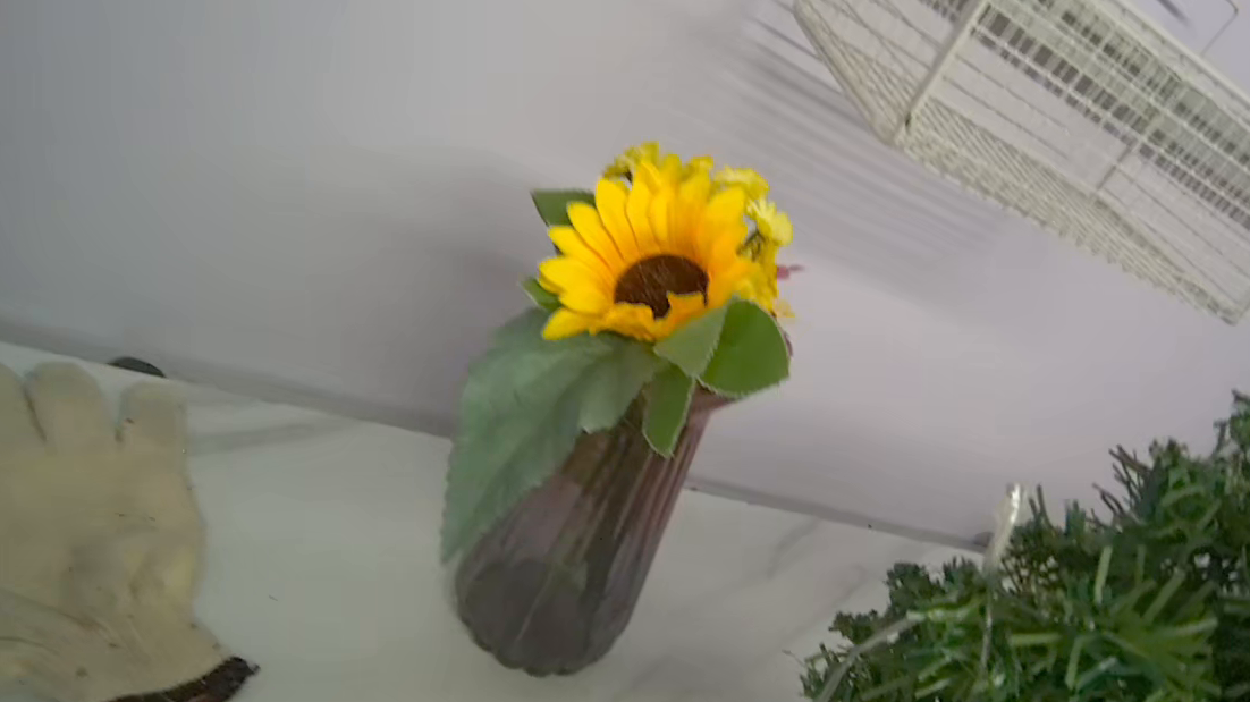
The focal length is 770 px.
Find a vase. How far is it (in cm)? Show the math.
Position in the image: (548, 583)
Endpoints: (487, 650), (700, 439)
Size in pixels = sqrt((700 - 487)^2 + (650 - 439)^2) = 300 px
Actual size ≈ 16.1 cm
Distance = focal length * actual size / size in pixels = 770 * 16.1 / 300 = 41.3 cm
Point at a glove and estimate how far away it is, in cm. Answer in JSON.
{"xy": [56, 526], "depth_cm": 34.8}
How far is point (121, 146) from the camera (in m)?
0.395
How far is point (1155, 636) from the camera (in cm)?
18.0
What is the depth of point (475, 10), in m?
0.396
